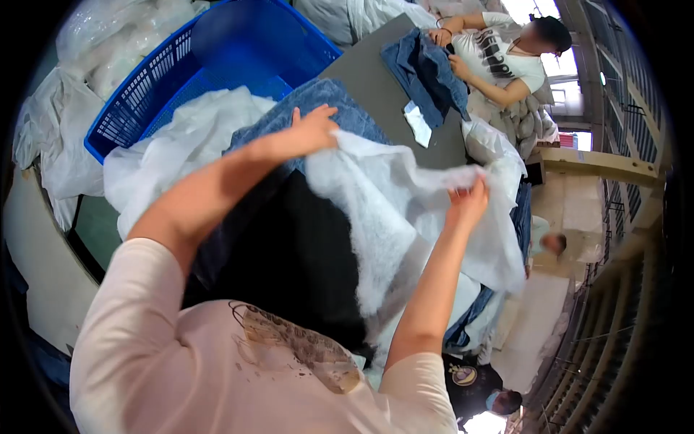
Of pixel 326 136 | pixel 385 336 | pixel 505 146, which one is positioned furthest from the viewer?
pixel 505 146

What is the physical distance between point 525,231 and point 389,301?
0.874 metres

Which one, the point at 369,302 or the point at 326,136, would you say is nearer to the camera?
the point at 326,136

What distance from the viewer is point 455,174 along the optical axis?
0.405 m

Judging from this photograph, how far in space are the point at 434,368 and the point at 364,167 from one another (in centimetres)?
39.0

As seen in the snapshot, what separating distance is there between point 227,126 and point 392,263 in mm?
825

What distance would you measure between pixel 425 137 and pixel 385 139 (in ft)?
1.052

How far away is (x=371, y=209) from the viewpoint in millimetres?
441

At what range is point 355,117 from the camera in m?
0.449

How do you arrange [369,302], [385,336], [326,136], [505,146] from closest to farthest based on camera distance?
[326,136]
[369,302]
[385,336]
[505,146]

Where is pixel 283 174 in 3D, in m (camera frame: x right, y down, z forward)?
(-0.102, -0.079, 0.362)

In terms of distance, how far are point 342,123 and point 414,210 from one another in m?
0.275

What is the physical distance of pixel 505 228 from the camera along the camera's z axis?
0.414 meters

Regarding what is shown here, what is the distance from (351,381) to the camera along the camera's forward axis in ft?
0.724

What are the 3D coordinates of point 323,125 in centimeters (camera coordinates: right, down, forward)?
(-3.4, -16.2, 35.1)

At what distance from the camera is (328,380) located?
0.213 meters

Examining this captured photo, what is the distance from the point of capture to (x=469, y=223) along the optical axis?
0.367 m

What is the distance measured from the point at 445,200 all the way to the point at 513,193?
0.531 metres

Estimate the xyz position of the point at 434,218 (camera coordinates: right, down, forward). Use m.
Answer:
(0.238, -0.007, 0.541)

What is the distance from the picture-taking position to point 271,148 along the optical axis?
292 mm

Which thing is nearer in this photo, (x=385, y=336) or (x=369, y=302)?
(x=369, y=302)

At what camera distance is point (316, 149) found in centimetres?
33.9
